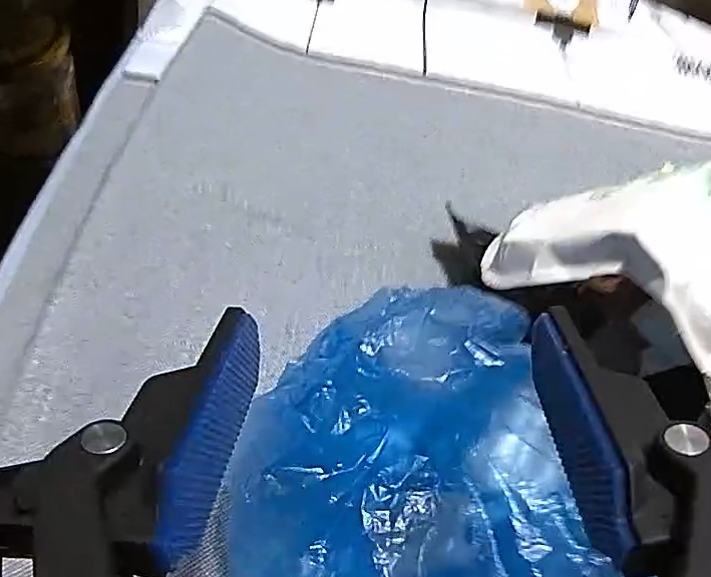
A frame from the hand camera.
**Is it the surface at (109,41) or the surface at (379,199) that's closer to the camera?**
surface at (379,199)

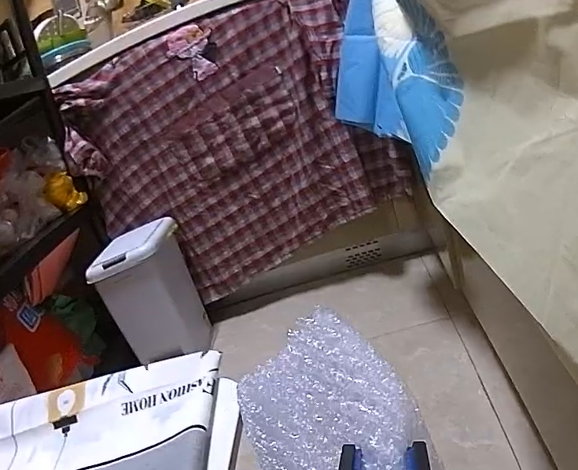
**Is it the surface at (197,176) or the surface at (273,403) that's closer to the camera?**
surface at (273,403)

